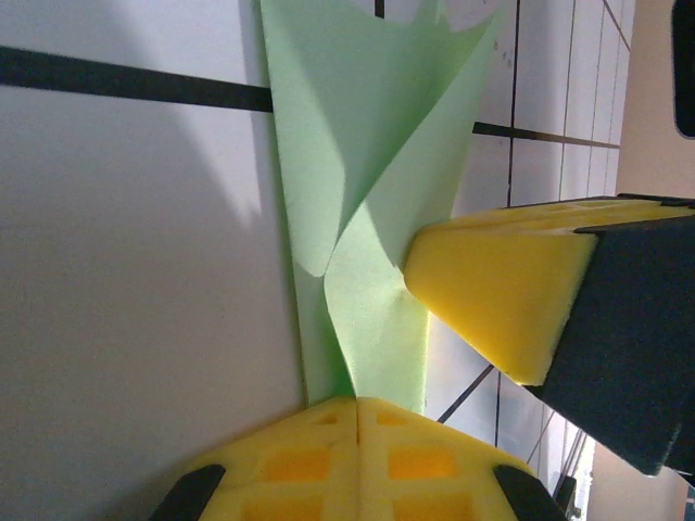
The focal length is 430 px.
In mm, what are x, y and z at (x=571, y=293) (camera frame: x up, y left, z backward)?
(-6, -44, -83)

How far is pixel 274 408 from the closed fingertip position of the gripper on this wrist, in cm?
1.9

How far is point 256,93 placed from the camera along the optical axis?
72mm

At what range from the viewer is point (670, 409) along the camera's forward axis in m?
0.085

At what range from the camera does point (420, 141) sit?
10.6 centimetres

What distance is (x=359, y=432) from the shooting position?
0.074m

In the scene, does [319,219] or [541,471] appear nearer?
[319,219]

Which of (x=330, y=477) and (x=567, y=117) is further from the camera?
(x=567, y=117)

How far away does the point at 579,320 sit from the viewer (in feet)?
0.277

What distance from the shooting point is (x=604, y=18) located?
0.315 metres

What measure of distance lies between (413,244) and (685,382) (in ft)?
0.204

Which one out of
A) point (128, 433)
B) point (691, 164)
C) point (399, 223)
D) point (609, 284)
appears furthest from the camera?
point (691, 164)

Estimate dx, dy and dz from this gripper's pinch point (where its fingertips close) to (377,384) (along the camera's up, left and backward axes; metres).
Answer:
(0.004, -0.007, -0.014)

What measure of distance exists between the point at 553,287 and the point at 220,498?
0.069m

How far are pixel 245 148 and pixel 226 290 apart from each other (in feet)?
0.079

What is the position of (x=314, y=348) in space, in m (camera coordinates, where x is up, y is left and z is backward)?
(-0.018, 0.007, -0.090)

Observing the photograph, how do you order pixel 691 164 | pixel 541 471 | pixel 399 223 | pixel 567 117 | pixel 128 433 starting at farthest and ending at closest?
1. pixel 691 164
2. pixel 541 471
3. pixel 567 117
4. pixel 399 223
5. pixel 128 433

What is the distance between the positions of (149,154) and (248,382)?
0.042m

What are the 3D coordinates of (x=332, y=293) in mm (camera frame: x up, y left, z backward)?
(-7, 3, -92)

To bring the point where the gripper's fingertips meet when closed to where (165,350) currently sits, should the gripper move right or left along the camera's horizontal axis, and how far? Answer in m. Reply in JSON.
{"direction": "left", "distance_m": 0.028}

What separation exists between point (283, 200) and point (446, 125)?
55 mm

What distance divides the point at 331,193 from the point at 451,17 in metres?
0.074

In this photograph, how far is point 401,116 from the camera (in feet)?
0.351

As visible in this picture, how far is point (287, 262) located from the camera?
8.2cm

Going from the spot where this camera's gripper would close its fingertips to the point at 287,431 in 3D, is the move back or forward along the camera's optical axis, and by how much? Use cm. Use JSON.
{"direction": "back", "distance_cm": 1.8}

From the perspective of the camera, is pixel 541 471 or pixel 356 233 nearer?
pixel 356 233

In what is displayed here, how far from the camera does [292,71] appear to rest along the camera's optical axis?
77mm
